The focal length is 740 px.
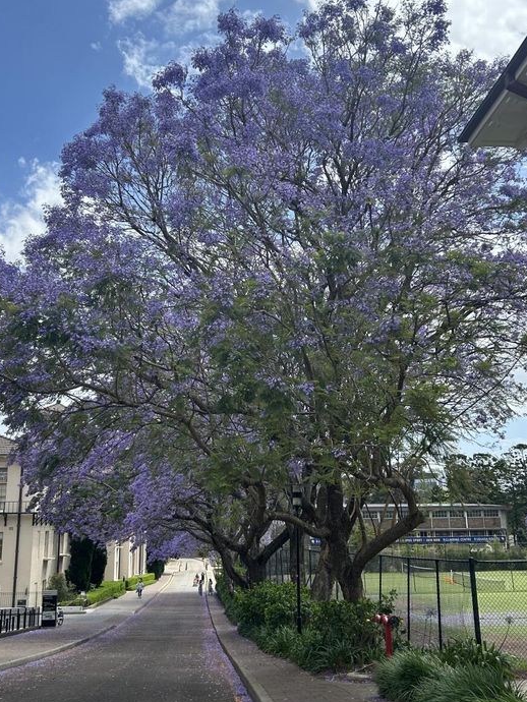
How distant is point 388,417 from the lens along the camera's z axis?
11422mm

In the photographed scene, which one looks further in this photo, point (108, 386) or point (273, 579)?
point (273, 579)

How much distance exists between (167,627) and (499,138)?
28.7 meters

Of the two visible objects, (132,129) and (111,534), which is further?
(111,534)

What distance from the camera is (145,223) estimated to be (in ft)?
47.9

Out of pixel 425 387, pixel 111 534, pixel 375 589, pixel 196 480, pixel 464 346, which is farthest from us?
pixel 375 589

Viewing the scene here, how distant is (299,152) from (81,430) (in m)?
6.80

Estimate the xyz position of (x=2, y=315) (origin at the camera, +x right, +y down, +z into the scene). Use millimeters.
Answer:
(-4067, -549, 11465)

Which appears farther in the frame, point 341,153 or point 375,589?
point 375,589

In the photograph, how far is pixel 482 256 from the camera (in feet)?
38.8

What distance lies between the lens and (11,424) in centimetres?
1260

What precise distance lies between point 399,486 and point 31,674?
914cm

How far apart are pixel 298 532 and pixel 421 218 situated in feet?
29.2

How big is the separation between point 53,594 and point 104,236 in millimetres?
25078

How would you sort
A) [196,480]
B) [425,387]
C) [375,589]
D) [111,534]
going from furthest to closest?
[375,589], [111,534], [196,480], [425,387]

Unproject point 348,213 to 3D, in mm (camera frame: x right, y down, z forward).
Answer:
(1432, -2326, 12433)

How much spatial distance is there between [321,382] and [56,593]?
88.7ft

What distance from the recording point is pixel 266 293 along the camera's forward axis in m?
11.6

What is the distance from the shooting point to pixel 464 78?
46.0 ft

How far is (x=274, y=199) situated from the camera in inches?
507

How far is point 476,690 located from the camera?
8108 millimetres

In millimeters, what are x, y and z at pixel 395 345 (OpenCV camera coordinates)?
(1969, -88, 11133)

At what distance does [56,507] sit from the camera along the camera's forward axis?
74.7 feet
